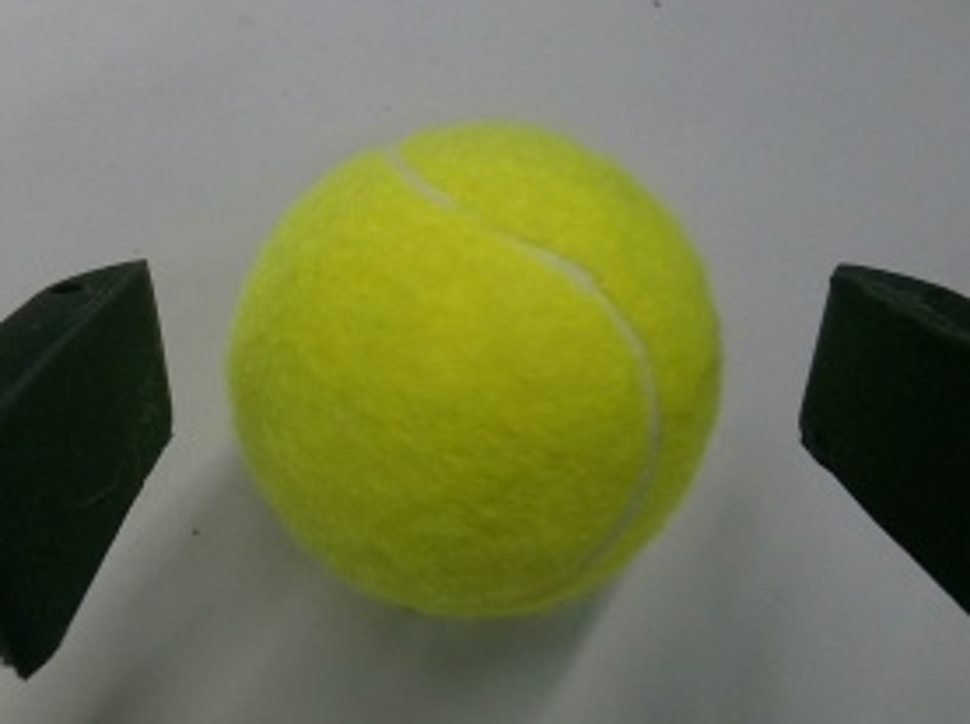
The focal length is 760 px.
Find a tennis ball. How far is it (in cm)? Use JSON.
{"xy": [477, 358], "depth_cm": 7.6}
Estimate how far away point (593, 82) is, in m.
0.183
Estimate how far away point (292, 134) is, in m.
0.161
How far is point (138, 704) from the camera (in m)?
0.111
